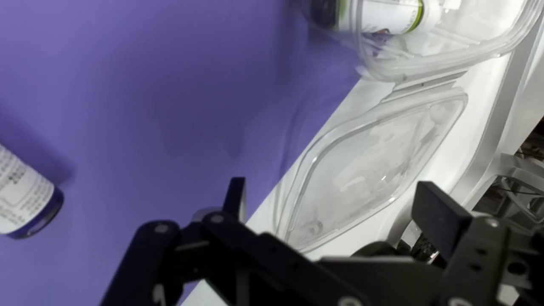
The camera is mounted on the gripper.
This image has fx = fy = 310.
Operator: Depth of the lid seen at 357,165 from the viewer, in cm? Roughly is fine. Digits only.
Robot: 28
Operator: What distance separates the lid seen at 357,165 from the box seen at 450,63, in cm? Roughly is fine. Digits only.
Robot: 12
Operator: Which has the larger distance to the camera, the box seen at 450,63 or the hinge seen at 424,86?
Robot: hinge
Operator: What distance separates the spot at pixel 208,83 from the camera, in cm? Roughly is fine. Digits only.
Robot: 16
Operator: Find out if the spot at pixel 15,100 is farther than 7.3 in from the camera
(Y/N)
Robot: N.
